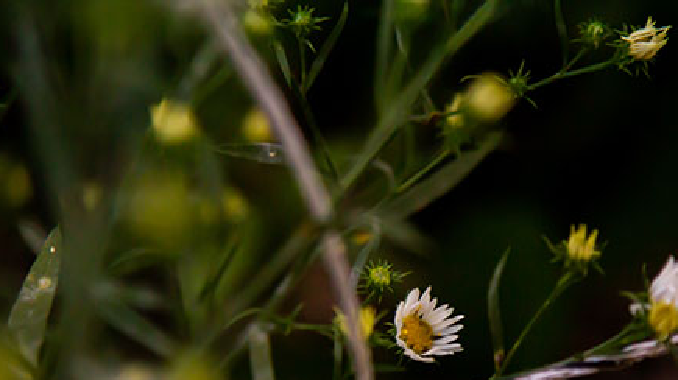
1. What depth would a depth sensor at the camera report for the white daisy flower at (672, 296)? Roughly is fine.
253 mm.
2. What's the depth to the narrow green leaf at (36, 298)? Roughly is fine.
278 mm.
3. depth from camera for the green stem at (536, 318)
Roughly is fine.
260 mm.
4. Is the spot at pixel (418, 302) less than 350 mm away from where the picture was taken?
Yes.
5. What distance separates the spot at pixel (664, 292) from the camera? Roughly is fine.
255 mm.
6. From where this photo was taken, how far away is the spot at pixel (52, 274)? Roughly is fine.
277 mm.
